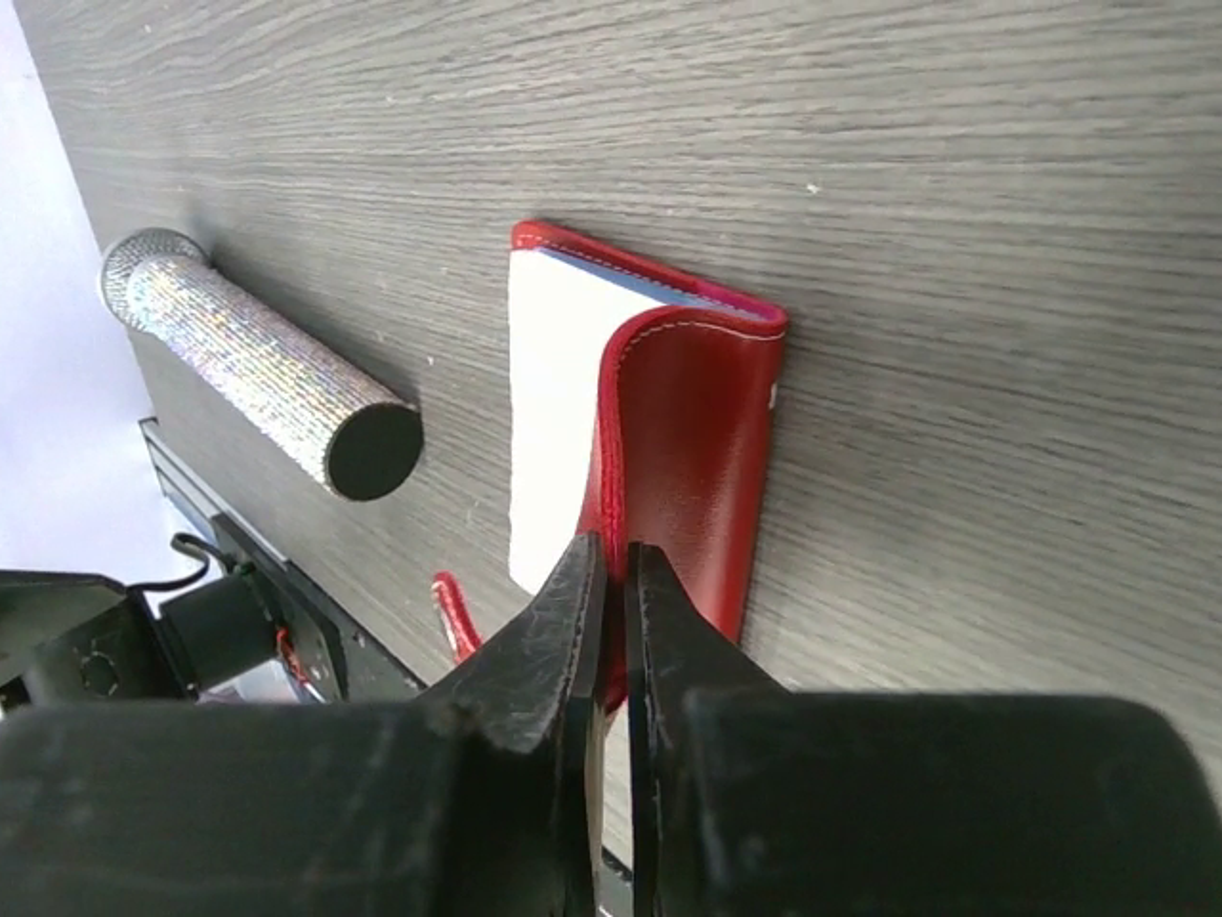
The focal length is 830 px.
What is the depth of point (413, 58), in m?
0.215
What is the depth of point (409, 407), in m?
0.282
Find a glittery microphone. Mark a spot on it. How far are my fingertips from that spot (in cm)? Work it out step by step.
Where the fingertips would meet: pixel (616, 555), depth ~ 14.9 cm
Glittery microphone: pixel (321, 409), depth ~ 27.2 cm
Forward = object depth - fingertip depth = 27.2 - 14.9 = 12.3 cm
Right of the fingertips ~ -10.0 cm
Down from the fingertips ~ -3.4 cm
Straight-line distance = sqrt(forward**2 + right**2 + down**2) = sqrt(12.3**2 + (-10.0)**2 + (-3.4)**2) = 16.2 cm
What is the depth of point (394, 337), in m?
0.281
